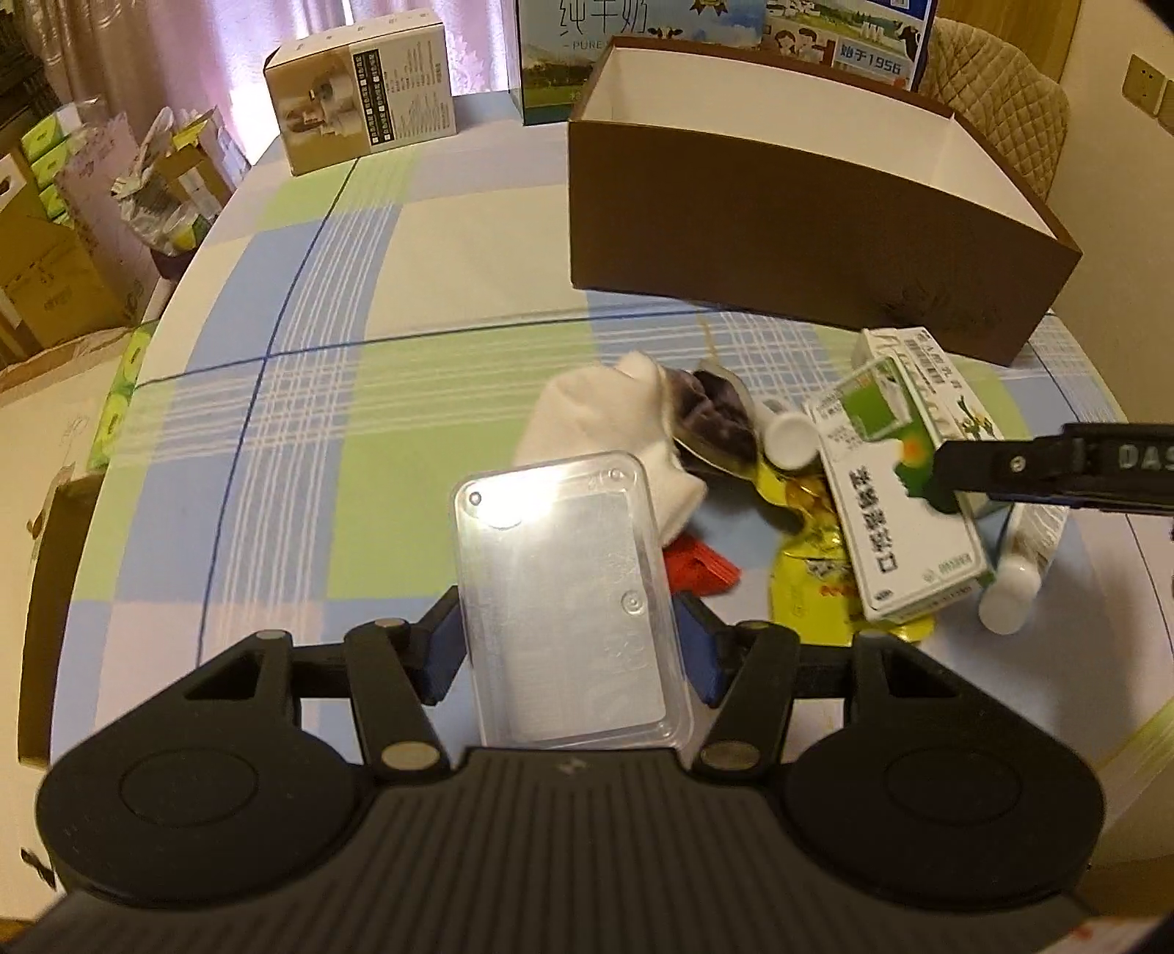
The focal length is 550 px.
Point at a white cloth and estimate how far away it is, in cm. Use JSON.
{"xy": [593, 409], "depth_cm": 21.7}
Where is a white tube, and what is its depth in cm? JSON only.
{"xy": [1033, 531], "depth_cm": 22.8}
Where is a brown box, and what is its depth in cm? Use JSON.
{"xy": [731, 177], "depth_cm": 25.9}
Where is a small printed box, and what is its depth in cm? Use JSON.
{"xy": [365, 87], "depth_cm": 41.6}
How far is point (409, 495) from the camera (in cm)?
26.7
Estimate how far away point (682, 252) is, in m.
0.31
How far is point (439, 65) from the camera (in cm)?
42.4
